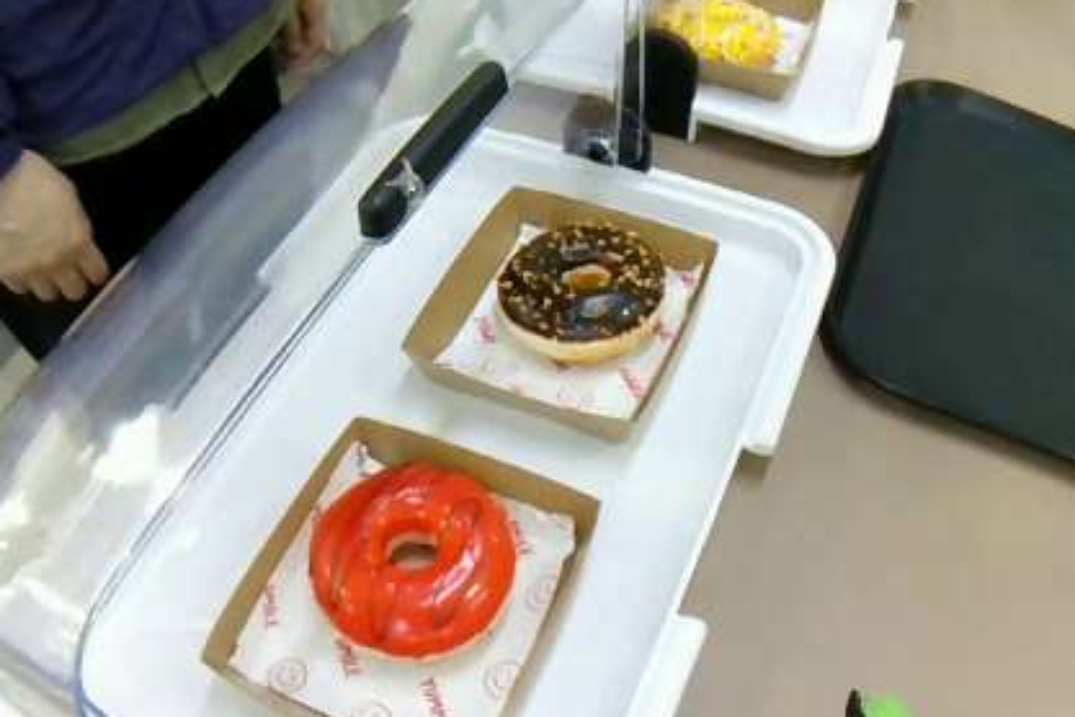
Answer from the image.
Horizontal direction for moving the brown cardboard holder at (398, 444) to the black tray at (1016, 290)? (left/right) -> Right.
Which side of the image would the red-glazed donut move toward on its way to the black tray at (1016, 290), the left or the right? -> Right.
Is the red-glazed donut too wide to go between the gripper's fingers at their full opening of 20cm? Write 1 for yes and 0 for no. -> 0
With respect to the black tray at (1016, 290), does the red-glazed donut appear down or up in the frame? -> Down.
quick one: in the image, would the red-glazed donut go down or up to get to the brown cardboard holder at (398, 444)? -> Up.
